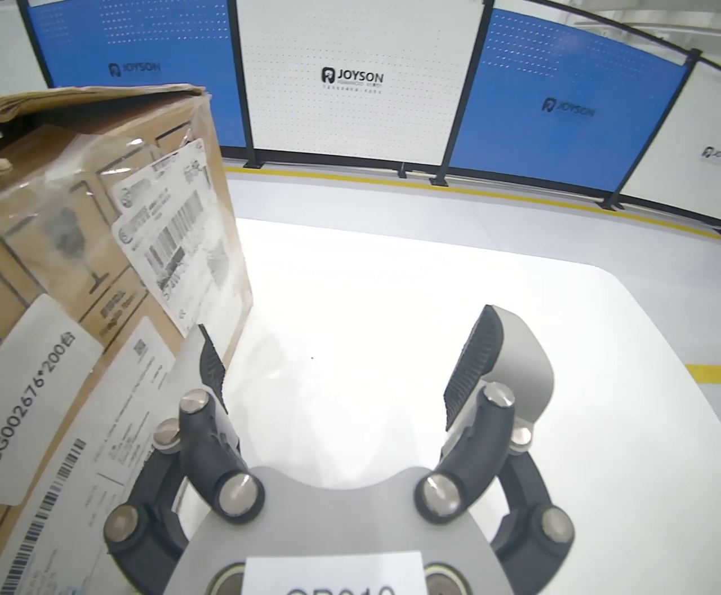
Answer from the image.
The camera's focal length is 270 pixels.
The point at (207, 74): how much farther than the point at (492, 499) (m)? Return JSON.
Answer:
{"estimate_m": 1.58}
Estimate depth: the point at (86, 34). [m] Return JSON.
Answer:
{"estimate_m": 1.55}
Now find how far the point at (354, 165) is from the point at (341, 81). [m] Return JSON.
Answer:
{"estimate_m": 0.56}
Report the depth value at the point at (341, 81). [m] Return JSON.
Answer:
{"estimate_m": 1.76}
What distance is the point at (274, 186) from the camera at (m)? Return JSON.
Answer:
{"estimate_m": 1.84}
